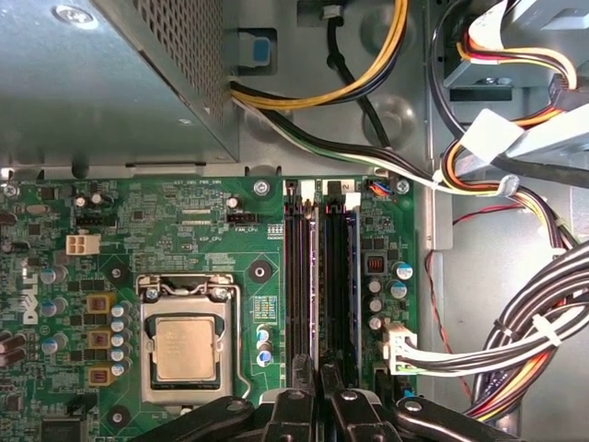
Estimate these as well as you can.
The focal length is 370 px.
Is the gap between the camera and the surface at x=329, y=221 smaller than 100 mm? No
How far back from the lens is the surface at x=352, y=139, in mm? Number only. 199
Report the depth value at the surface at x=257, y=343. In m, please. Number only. 0.187
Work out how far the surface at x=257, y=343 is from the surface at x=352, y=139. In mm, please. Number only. 119
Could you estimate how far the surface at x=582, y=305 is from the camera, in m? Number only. 0.130
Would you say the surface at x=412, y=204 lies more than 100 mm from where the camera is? Yes
